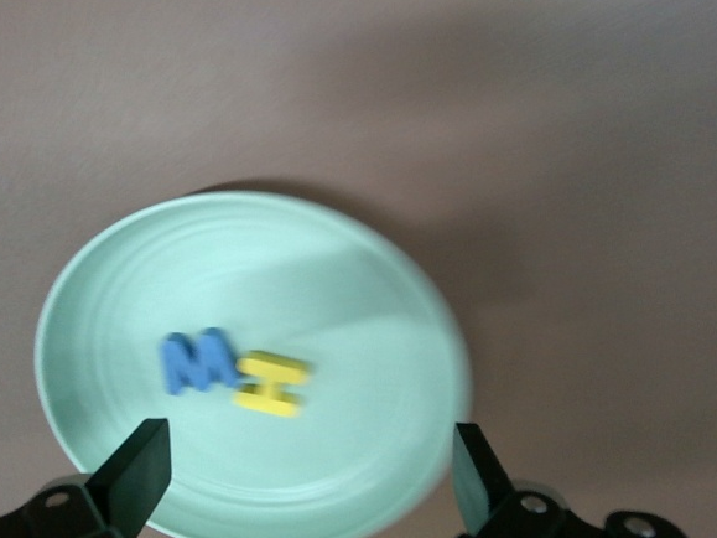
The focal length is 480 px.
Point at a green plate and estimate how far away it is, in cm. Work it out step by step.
Position in the image: (352, 274)
Edge pixels: (35, 373), (469, 373)
Span in pixels = 469 - 35 = 434 px
Physical span ≈ 21.1 cm
Distance = focal length × physical span / span in pixels = 480 × 21.1 / 434 = 23.3 cm
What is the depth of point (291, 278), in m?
0.225
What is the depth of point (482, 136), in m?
0.206
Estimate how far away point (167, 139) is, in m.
0.211
